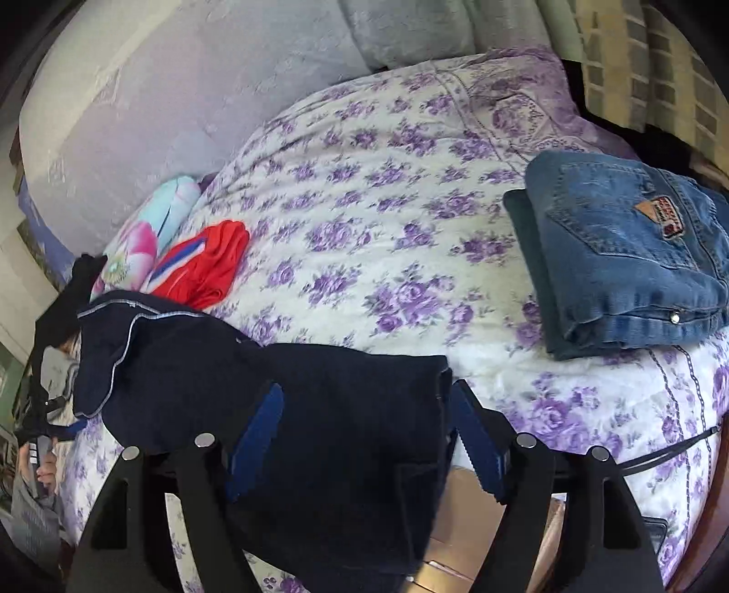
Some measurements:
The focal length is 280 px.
**Question:** the depth at the spot at (434, 93), in inches?
**Answer:** 15.1 inches

**Question:** Please compare the spot at (465, 138) and the spot at (449, 280) and say which is nearer to the camera.
**Answer:** The spot at (449, 280)

**Question:** Compute the depth of the spot at (423, 371) in camera coordinates. Measure in inches.
**Answer:** 6.6 inches

